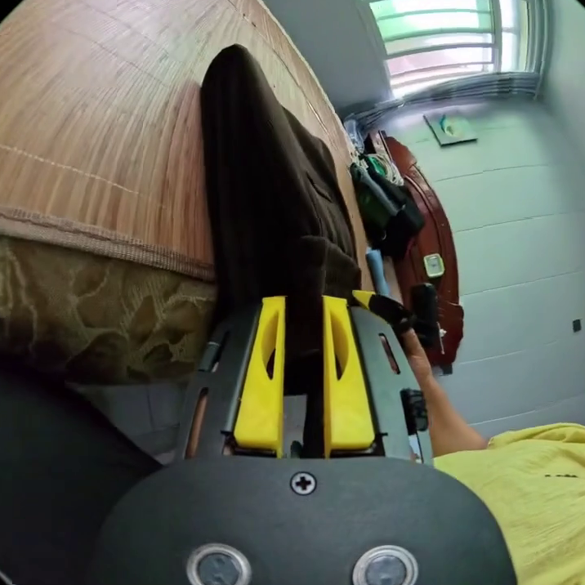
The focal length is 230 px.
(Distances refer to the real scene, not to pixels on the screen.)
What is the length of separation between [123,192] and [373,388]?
167 mm

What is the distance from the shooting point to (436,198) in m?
1.71

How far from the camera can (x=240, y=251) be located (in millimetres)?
175

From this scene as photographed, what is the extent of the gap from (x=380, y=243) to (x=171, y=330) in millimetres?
1455

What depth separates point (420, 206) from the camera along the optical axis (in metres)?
1.71

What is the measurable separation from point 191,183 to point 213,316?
11.2cm

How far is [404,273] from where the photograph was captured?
162.1cm

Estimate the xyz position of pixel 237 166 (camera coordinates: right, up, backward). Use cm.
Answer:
(-4.6, 10.4, -17.3)

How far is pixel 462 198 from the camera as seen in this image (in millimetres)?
1626

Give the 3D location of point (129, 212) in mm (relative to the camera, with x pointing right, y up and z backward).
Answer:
(-99, 49, -116)

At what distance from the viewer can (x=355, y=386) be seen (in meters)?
0.07

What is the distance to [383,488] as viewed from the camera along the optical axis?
0.04 metres

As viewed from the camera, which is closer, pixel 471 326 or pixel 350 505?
pixel 350 505

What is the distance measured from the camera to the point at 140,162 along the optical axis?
125 mm

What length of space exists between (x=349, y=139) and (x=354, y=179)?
0.88 metres

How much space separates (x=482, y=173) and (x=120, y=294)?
8.446ft

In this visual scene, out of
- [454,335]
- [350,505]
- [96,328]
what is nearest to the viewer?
[350,505]

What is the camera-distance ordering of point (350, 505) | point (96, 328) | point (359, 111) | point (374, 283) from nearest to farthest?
point (350, 505), point (96, 328), point (374, 283), point (359, 111)

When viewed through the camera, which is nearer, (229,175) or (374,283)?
(229,175)

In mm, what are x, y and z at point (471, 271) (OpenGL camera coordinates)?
(1460, 189, -1544)

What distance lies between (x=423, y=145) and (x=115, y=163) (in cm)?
265.4

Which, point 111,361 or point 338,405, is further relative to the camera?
point 111,361

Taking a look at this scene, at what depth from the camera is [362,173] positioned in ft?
3.64
